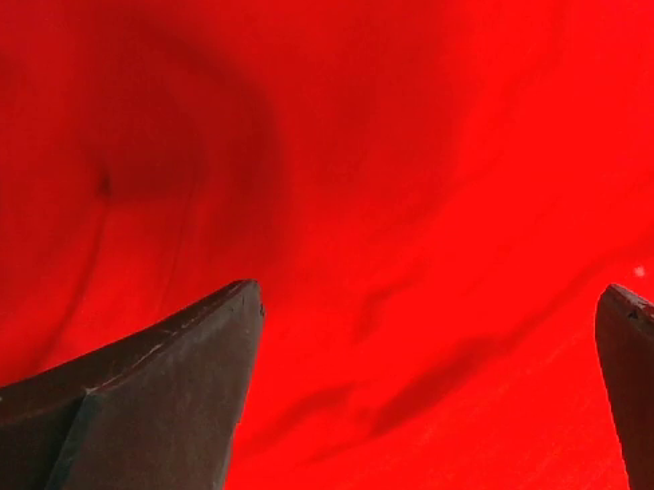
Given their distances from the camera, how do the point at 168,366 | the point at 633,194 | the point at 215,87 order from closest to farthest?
the point at 168,366
the point at 215,87
the point at 633,194

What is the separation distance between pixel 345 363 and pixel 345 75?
101mm

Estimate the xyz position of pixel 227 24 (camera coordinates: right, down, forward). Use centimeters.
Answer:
(-2.6, -5.8, 15.5)

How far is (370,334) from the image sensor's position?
0.212 meters

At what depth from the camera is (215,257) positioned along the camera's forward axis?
178 mm

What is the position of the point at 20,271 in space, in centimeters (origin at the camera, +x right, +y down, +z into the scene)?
(-7.6, 0.6, 16.0)

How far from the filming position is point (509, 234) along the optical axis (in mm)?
223

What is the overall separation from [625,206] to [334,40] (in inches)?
6.29

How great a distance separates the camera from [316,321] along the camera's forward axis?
201mm

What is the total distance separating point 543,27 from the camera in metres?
0.195

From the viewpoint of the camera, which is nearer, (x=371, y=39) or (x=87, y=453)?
(x=87, y=453)

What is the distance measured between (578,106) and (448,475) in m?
0.172

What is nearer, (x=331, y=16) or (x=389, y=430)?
(x=331, y=16)

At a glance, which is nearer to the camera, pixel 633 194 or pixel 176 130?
pixel 176 130

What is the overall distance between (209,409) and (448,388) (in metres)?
0.141

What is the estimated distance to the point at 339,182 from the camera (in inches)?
7.29

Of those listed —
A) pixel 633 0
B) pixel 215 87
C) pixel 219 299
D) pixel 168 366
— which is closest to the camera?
pixel 168 366

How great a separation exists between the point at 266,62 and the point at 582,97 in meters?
0.127

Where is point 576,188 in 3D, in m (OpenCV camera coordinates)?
(0.105, -0.024, 0.229)

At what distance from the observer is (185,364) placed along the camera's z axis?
11.1 cm

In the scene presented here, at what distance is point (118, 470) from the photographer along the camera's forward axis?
0.090 metres

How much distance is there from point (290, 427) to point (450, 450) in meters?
0.083

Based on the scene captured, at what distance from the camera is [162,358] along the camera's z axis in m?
0.103
